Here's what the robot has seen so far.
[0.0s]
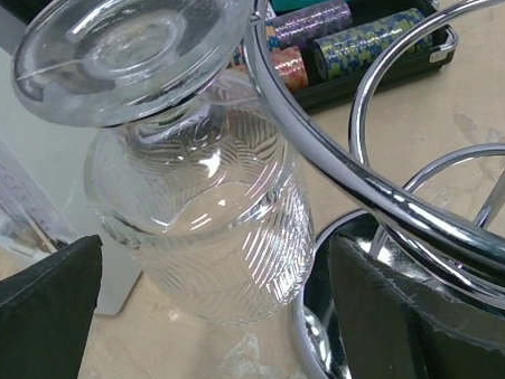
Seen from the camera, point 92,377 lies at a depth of 0.294 meters.
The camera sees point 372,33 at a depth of 0.352 meters.
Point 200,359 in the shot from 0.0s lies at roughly 0.288 meters from the camera.
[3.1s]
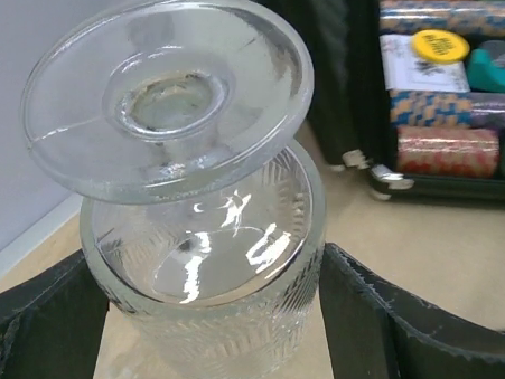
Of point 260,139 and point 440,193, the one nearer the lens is point 260,139.
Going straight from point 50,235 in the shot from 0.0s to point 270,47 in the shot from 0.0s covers 0.232 meters.
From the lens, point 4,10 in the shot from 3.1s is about 0.273 meters away.
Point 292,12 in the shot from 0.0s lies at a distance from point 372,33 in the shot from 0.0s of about 0.075 meters.
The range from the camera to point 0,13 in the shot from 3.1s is 0.272 meters.
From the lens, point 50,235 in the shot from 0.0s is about 0.262 meters away.
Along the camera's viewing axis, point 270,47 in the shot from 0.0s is 0.372 meters out.
